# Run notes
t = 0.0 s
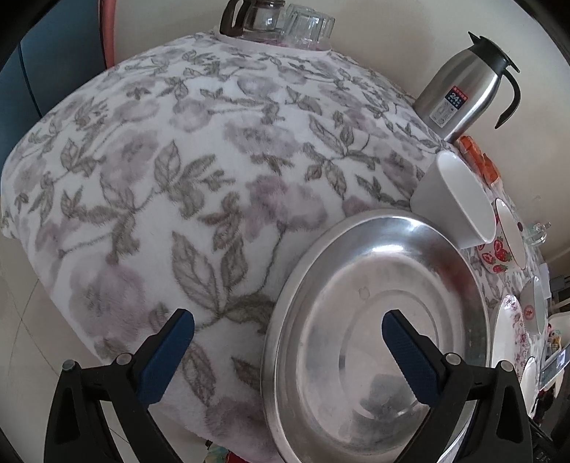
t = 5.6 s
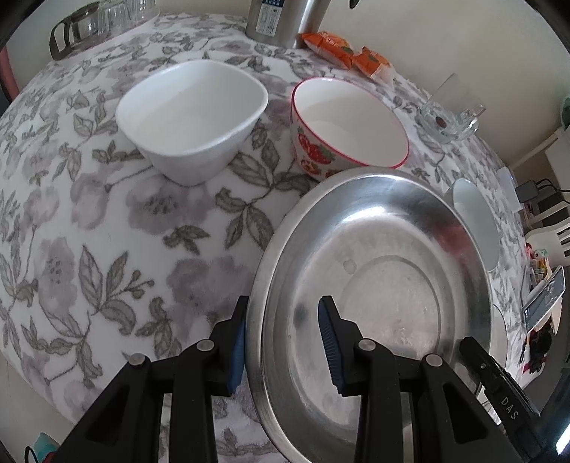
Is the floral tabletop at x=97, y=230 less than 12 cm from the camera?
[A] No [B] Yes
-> [A] No
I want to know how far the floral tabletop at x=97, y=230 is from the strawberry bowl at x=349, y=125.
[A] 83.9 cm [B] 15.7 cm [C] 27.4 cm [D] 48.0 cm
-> [C] 27.4 cm
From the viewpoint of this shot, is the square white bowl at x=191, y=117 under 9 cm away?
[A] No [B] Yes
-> [A] No
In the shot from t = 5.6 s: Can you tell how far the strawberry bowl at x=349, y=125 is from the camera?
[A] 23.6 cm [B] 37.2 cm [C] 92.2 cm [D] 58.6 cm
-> [A] 23.6 cm
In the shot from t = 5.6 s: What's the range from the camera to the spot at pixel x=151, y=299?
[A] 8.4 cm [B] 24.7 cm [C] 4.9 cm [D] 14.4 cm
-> [D] 14.4 cm
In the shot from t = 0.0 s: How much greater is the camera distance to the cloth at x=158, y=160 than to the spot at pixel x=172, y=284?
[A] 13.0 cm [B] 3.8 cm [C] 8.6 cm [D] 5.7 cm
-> [B] 3.8 cm
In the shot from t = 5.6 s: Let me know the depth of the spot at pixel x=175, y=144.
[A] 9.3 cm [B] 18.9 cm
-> [B] 18.9 cm
